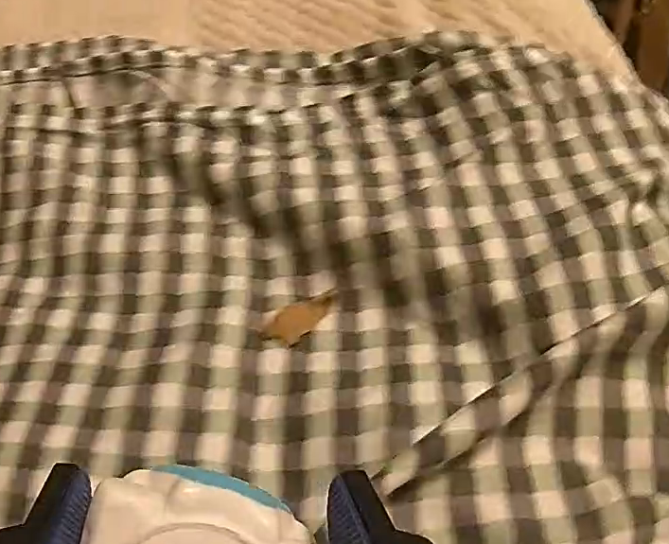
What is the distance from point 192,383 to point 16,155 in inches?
6.31

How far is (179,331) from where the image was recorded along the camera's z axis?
0.23 metres

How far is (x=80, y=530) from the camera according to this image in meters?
0.09

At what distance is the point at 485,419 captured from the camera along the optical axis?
0.592ft

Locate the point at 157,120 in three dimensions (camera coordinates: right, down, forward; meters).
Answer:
(-0.088, -0.080, 0.285)

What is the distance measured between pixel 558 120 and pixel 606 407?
0.14m

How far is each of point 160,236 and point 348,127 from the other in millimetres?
105

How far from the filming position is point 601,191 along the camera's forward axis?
0.23m

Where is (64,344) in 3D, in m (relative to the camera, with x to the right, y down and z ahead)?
(-0.109, 0.029, 0.218)

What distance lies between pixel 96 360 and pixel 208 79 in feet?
0.54

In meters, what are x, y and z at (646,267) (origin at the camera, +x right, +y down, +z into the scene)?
(0.126, -0.005, 0.209)

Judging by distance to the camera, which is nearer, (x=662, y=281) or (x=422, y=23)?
(x=662, y=281)

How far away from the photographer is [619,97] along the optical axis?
255 mm

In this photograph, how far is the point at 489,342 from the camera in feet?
0.70

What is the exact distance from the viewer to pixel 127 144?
28.6 cm

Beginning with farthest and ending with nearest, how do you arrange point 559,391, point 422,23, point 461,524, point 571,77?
point 422,23
point 571,77
point 559,391
point 461,524

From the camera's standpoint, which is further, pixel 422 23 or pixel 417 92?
pixel 422 23

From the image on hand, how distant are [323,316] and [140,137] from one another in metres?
0.14

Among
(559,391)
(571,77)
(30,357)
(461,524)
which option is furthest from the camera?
(571,77)

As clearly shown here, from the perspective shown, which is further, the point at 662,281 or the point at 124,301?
the point at 124,301

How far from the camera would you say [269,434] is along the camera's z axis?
196 millimetres

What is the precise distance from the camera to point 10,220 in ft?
0.83

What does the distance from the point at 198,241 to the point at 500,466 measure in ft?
0.52
